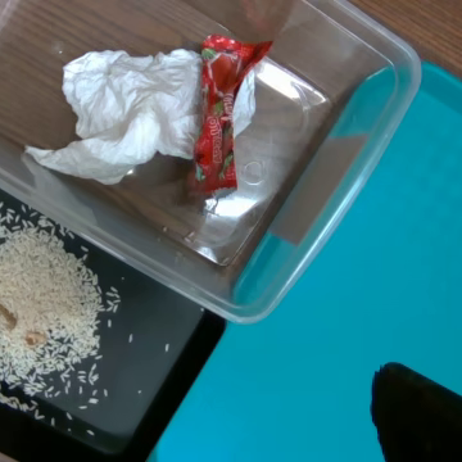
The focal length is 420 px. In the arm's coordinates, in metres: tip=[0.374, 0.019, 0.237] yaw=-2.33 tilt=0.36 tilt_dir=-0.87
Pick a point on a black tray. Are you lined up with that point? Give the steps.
Black tray: pixel (158, 316)
Spot straight below the gripper: (164, 262)
Error right in the image ≈ -0.004 m
Error up in the image ≈ -0.060 m
Image right, in the arm's axes = (cos(yaw), sin(yaw)) = (cos(-2.33), sin(-2.33)) = (-0.688, -0.725)
Image up, in the arm's axes = (-sin(yaw), cos(yaw)) = (0.725, -0.688)
Move = error right · image right + error up · image up = -0.004 · (-0.688, -0.725) + (-0.060) · (0.725, -0.688) = (-0.041, 0.044) m
Target = tip + move = (0.374, 0.019) + (-0.041, 0.044) = (0.333, 0.063) m
Length of the move = √((-0.041)² + 0.044²) = 0.060 m
Lined up (within 0.02 m)? 0.060 ≥ 0.02, so no
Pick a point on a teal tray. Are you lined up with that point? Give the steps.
Teal tray: pixel (438, 289)
Spot straight below the gripper: (164, 262)
Error right in the image ≈ 0.229 m
Error up in the image ≈ -0.036 m
Image right, in the arm's axes = (cos(yaw), sin(yaw)) = (cos(-2.33), sin(-2.33)) = (-0.688, -0.725)
Image up, in the arm's axes = (-sin(yaw), cos(yaw)) = (0.725, -0.688)
Move = error right · image right + error up · image up = 0.229 · (-0.688, -0.725) + (-0.036) · (0.725, -0.688) = (-0.184, -0.141) m
Target = tip + move = (0.374, 0.019) + (-0.184, -0.141) = (0.190, -0.122) m
Length of the move = √((-0.184)² + (-0.141)²) = 0.232 m
Lined up (within 0.02 m)? 0.232 ≥ 0.02, so no
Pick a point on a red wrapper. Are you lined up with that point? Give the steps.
Red wrapper: pixel (232, 57)
Spot straight below the gripper: (164, 262)
Error right in the image ≈ 0.049 m
Error up in the image ≈ 0.139 m
Image right, in the arm's axes = (cos(yaw), sin(yaw)) = (cos(-2.33), sin(-2.33)) = (-0.688, -0.725)
Image up, in the arm's axes = (-sin(yaw), cos(yaw)) = (0.725, -0.688)
Move = error right · image right + error up · image up = 0.049 · (-0.688, -0.725) + 0.139 · (0.725, -0.688) = (0.067, -0.131) m
Target = tip + move = (0.374, 0.019) + (0.067, -0.131) = (0.441, -0.112) m
Length of the move = √(0.067² + (-0.131)²) = 0.147 m
Lined up (within 0.02 m)? 0.147 ≥ 0.02, so no
